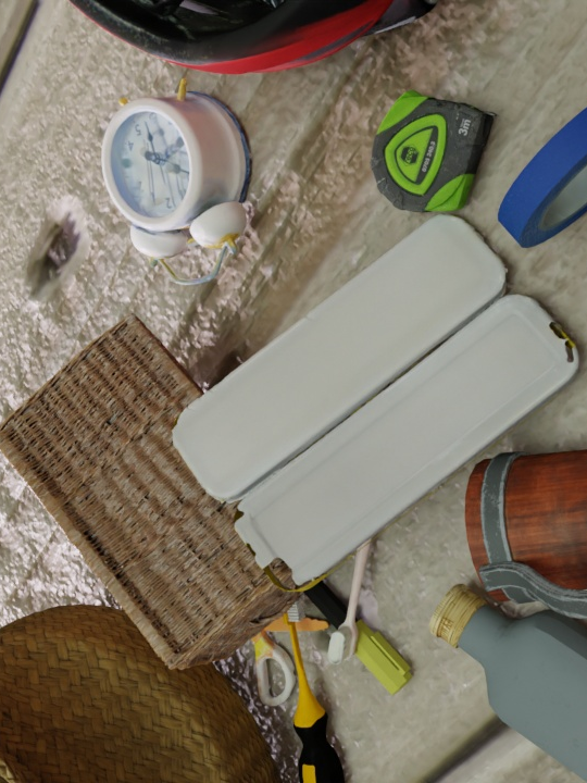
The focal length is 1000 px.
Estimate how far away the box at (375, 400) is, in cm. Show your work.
Edges: (237, 536), (536, 300)
Actual size ≈ 21.0 cm
Size in pixels = √((536 - 237)² + (536 - 300)²) = 381 px
Depth = focal length · actual size / size in pixels = 1000 · 21.0 / 381 = 55.1 cm
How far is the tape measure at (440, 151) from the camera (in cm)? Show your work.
Edges: (444, 100), (407, 211)
Actual size ≈ 6.5 cm
Size in pixels = √((444 - 407)² + (211 - 100)²) = 117 px
Depth = focal length · actual size / size in pixels = 1000 · 6.5 / 117 = 55.6 cm
